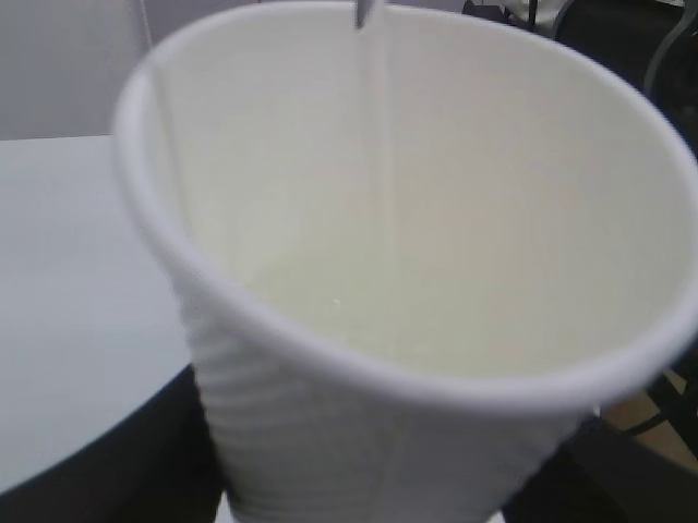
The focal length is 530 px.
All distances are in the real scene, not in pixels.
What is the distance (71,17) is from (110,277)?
468 millimetres

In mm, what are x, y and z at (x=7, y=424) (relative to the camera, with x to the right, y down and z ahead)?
(-182, 96, 288)

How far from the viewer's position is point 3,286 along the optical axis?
37.8cm

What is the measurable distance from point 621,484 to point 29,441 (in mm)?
302

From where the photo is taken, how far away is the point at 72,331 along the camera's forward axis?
13.53 inches

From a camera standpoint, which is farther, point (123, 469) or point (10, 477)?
point (10, 477)

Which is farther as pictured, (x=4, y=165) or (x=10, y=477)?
(x=4, y=165)

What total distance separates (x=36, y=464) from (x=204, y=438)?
24.3 centimetres

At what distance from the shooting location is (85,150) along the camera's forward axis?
541 millimetres

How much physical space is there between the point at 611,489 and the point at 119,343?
0.325m

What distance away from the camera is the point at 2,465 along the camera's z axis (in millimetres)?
269

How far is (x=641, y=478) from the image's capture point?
0.064m

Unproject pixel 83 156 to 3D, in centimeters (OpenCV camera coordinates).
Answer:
(-26.2, -8.6, 53.3)

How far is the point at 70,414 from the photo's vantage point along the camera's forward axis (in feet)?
0.963

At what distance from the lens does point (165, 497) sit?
7.4cm

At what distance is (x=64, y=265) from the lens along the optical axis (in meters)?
0.397

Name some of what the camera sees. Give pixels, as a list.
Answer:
- cup (413, 274)

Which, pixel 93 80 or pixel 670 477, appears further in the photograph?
pixel 93 80
